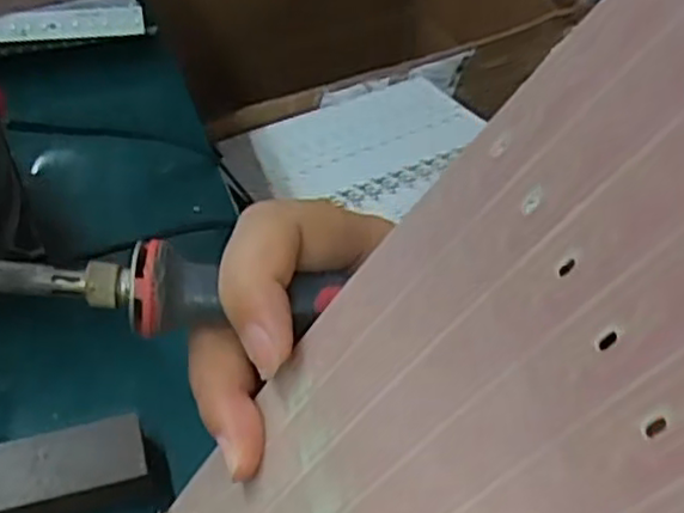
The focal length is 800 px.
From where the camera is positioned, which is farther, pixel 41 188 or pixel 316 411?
pixel 41 188

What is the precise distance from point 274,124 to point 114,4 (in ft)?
1.00

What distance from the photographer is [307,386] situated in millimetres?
201

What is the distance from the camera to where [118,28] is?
0.55m

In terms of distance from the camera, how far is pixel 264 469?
0.687 feet

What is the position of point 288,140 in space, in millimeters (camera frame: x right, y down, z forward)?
(-56, -112, 816)

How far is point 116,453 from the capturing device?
31.5cm

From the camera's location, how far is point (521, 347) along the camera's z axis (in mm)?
147

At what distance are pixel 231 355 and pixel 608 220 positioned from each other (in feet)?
0.38

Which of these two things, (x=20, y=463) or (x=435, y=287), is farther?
(x=20, y=463)

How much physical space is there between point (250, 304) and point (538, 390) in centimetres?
8.7

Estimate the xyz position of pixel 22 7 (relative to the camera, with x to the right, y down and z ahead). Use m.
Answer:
(-0.211, -0.160, 0.534)

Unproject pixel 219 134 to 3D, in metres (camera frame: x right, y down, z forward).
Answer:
(-0.126, -0.120, 0.824)

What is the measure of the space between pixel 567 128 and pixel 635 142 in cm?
1.6

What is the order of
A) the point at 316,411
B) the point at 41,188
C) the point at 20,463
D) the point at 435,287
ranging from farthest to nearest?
the point at 41,188, the point at 20,463, the point at 316,411, the point at 435,287

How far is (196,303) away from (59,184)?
0.29m

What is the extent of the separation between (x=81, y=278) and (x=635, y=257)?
14.7 centimetres

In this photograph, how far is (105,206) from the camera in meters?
0.49

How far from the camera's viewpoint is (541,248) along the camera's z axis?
0.15 meters

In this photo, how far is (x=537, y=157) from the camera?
16.1 cm

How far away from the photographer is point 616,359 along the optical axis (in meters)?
0.13

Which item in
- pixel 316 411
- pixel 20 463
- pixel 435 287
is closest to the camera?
pixel 435 287
